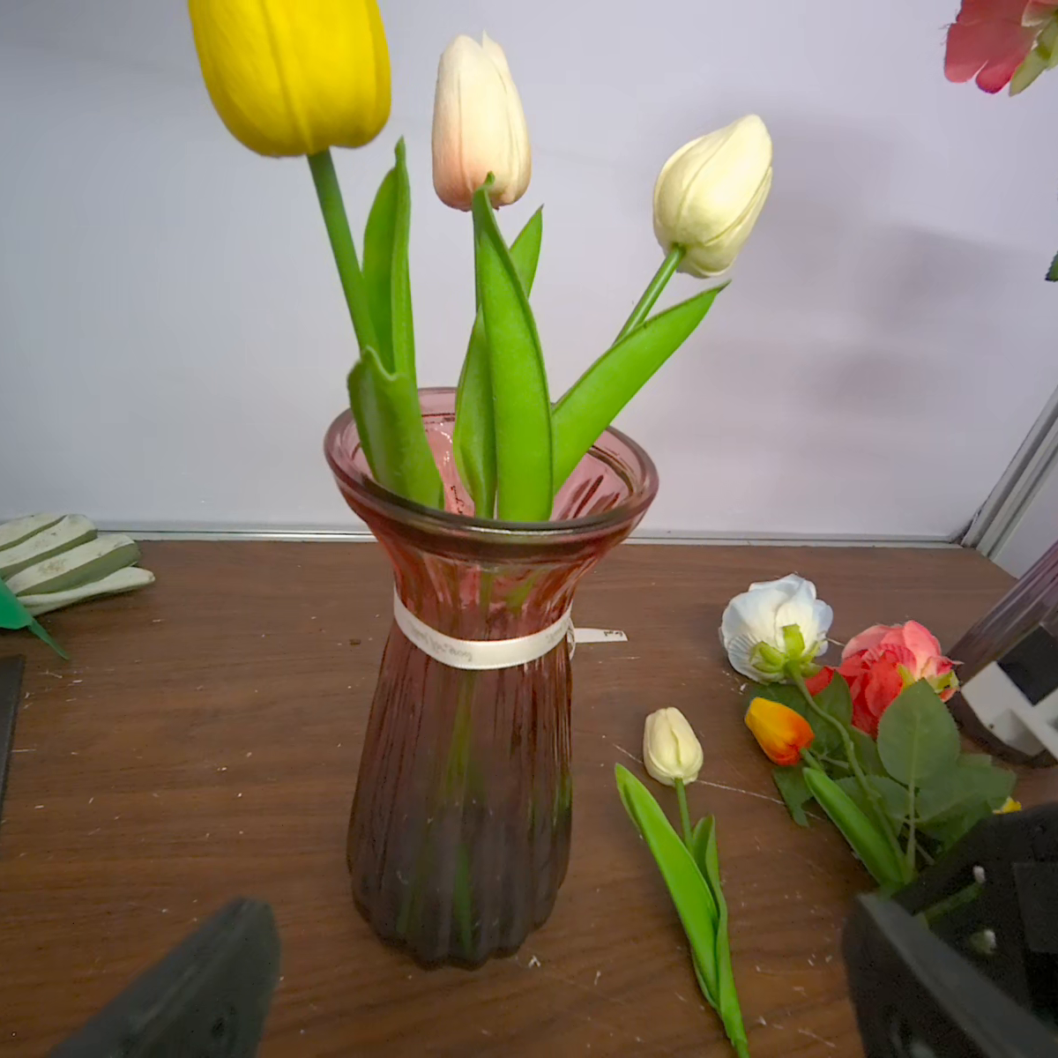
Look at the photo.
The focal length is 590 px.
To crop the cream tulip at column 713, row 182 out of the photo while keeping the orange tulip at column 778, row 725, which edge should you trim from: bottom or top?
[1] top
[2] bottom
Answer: 1
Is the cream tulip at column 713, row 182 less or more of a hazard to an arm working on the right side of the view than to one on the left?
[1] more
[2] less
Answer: 1
